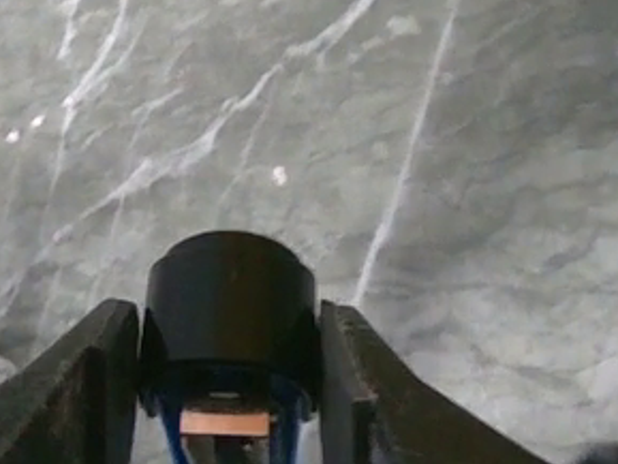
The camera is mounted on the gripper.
(1) Which is nearer to us in this shot, pixel (x=334, y=358) or pixel (x=385, y=219)? Tell me briefly.
Solution: Measured from the camera, the closer of pixel (x=334, y=358) and pixel (x=385, y=219) is pixel (x=334, y=358).
(2) If you stretched a string from pixel (x=142, y=163) straight to pixel (x=385, y=219), how long would it be? Tell me briefly.
Solution: The segment joining pixel (x=142, y=163) and pixel (x=385, y=219) has a length of 7.8 centimetres.
(3) Could you check if pixel (x=554, y=43) is closer to the camera than 50 centimetres? Yes or no?
Solution: yes
(4) Check whether the distance from the camera to pixel (x=142, y=163) exceeds 20 centimetres. Yes or no?
Solution: yes
(5) Estimate, in the real 3D scene, the distance from pixel (x=334, y=358) to pixel (x=227, y=165). Tell me briefly.
Solution: As the crow flies, pixel (x=334, y=358) to pixel (x=227, y=165) is 15.9 centimetres.
(6) Distance of pixel (x=3, y=370) from the lens? Tell me briefly.
Solution: Along the camera's viewing axis, pixel (x=3, y=370) is 29.7 centimetres out.
